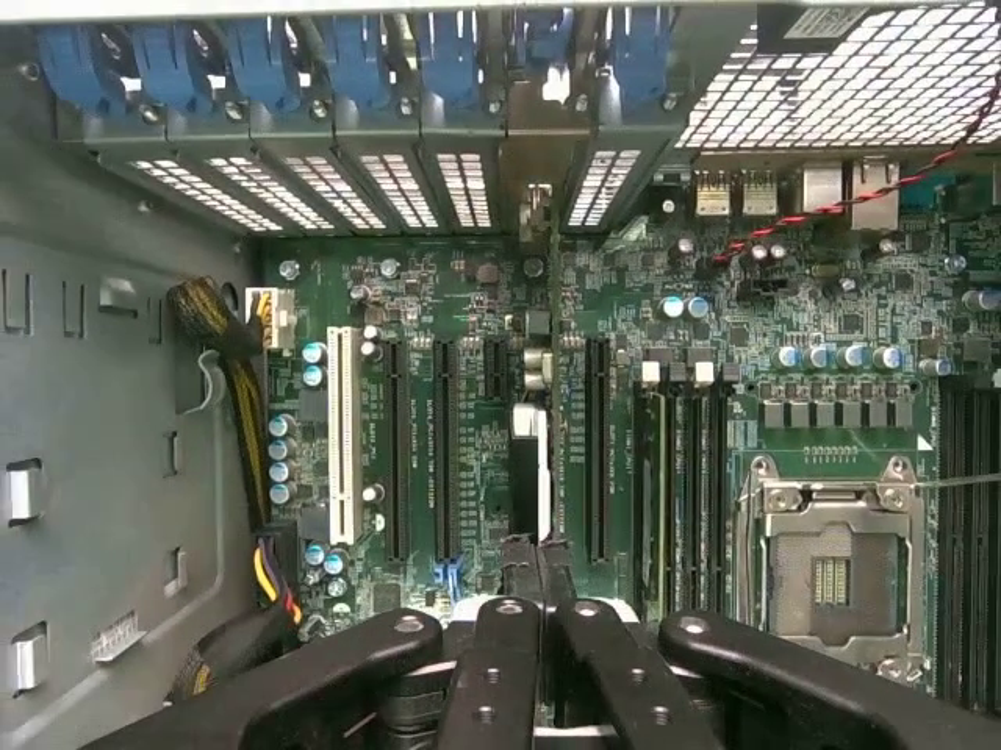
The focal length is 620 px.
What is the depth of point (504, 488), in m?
0.252
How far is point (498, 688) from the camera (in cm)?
8.3
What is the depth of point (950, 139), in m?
0.207
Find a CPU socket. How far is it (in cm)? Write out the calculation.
Pixel: (829, 569)
Endpoints: (739, 568), (925, 568)
Size in pixels = 925 − 739 = 186 px
Real size ≈ 7.6 cm
Distance = focal length × real size ÷ size in pixels = 620 × 7.6 ÷ 186 = 25.3 cm
